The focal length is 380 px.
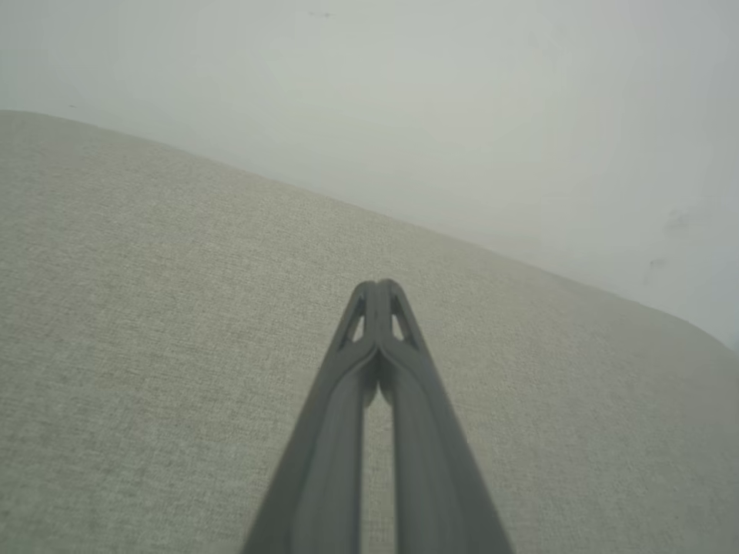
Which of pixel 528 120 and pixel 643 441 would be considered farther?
pixel 528 120

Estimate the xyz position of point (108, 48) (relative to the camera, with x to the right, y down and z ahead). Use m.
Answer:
(-0.384, -0.337, 0.547)

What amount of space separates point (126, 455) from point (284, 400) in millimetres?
76

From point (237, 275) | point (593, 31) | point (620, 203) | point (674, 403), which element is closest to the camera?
point (237, 275)

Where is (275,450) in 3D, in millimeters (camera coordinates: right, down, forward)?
(-47, 88, 195)

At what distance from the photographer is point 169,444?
0.183m

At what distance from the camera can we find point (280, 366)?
0.768 ft

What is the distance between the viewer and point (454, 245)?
1.542ft

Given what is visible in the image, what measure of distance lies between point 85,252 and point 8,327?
0.070 metres

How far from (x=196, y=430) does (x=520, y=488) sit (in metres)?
0.187

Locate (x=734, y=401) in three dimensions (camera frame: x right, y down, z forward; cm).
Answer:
(42.8, 14.7, 40.3)

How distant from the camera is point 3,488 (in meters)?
0.151

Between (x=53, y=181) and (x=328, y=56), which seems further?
(x=328, y=56)

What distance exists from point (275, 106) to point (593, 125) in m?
0.533

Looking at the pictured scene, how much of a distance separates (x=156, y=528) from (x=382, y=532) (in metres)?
0.100

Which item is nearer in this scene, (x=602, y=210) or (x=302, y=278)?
(x=302, y=278)

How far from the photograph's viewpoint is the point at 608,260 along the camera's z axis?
30.42 inches

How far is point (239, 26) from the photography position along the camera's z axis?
530 millimetres

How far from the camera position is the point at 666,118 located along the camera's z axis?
0.602m

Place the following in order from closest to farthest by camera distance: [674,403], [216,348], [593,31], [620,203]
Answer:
1. [216,348]
2. [674,403]
3. [593,31]
4. [620,203]

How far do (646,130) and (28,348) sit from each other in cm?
83.5

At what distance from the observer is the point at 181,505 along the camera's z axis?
0.168 metres

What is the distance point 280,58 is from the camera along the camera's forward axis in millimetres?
553
